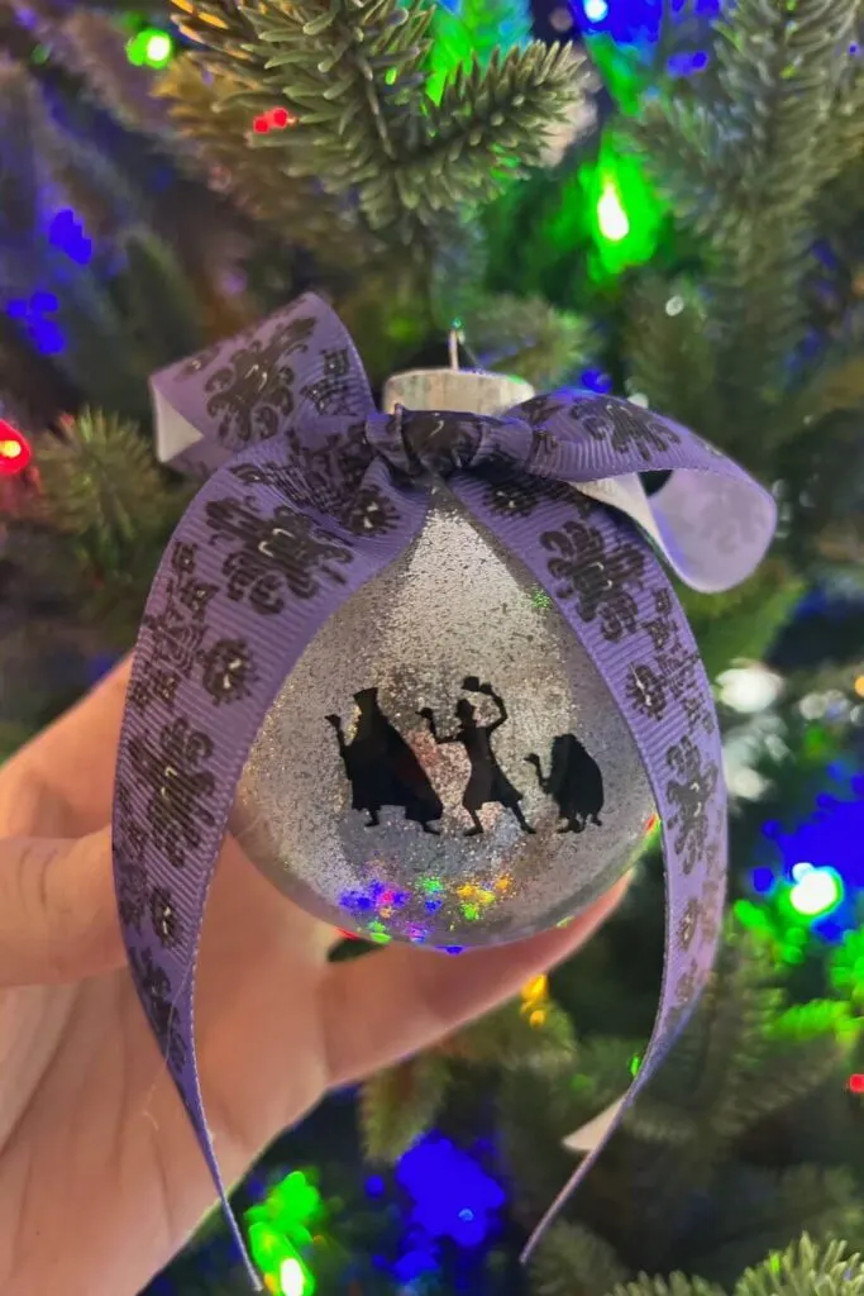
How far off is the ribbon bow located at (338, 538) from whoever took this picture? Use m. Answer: 0.231 metres.
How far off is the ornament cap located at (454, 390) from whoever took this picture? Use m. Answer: 0.255 metres.
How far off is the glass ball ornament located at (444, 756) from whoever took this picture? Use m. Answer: 0.228 metres.
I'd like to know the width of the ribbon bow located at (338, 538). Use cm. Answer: It's about 12.2 centimetres across.
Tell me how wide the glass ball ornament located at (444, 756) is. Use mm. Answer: It's about 75 millimetres across.
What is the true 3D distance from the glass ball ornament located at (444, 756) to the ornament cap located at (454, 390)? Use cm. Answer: Looks like 7.3 centimetres.
